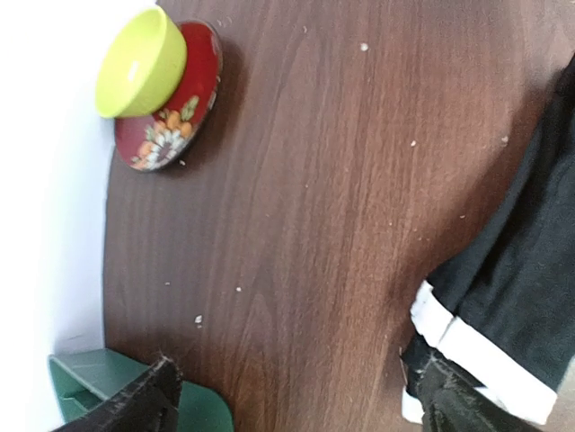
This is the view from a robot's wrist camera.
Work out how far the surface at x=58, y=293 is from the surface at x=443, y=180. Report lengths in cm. 39.6 centimetres
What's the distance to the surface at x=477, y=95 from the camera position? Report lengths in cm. 15.2 centimetres
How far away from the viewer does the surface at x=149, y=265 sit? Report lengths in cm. 27.3 centimetres
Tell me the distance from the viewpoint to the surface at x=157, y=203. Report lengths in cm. 26.9 centimetres
